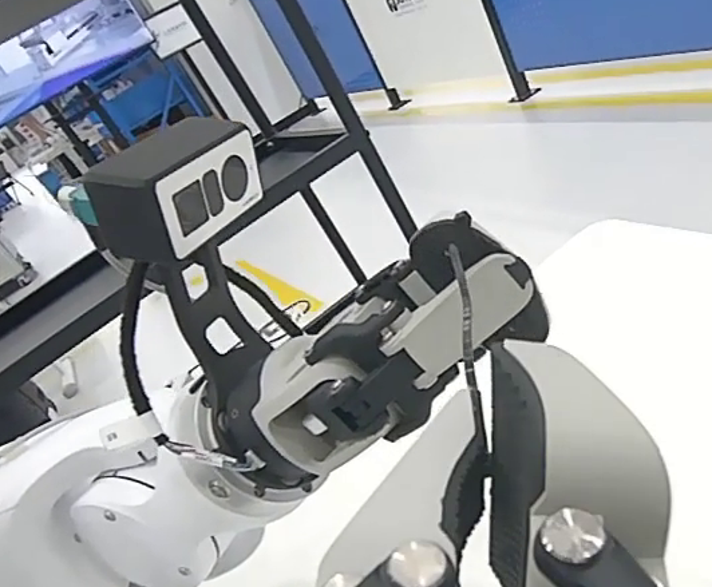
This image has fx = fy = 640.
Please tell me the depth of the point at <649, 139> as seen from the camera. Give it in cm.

241.9 centimeters

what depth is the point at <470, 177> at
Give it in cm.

303.1 centimeters

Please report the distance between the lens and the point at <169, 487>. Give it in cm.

28.6 centimeters

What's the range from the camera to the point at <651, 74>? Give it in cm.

295.0 centimeters

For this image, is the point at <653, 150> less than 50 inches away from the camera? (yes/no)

no

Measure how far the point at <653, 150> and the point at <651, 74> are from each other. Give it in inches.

33.1 inches

